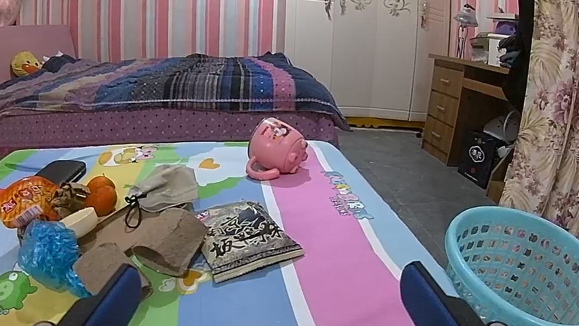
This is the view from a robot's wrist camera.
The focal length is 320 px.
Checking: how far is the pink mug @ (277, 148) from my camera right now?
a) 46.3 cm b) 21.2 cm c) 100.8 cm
a
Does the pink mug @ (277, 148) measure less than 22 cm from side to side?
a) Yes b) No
a
